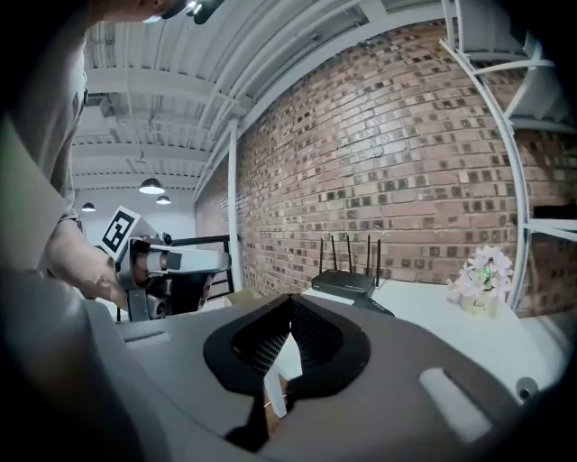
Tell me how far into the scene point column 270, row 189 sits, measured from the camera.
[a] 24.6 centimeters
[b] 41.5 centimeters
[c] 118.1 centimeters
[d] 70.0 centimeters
c
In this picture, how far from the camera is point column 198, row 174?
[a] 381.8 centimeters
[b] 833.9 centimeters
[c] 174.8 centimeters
a
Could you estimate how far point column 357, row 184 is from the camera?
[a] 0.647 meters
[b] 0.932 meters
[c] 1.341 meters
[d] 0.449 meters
a
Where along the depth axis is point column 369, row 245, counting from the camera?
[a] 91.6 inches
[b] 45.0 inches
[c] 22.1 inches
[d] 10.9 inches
c
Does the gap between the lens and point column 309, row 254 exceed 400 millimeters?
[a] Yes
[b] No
a
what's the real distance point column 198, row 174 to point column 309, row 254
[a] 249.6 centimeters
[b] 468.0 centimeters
b
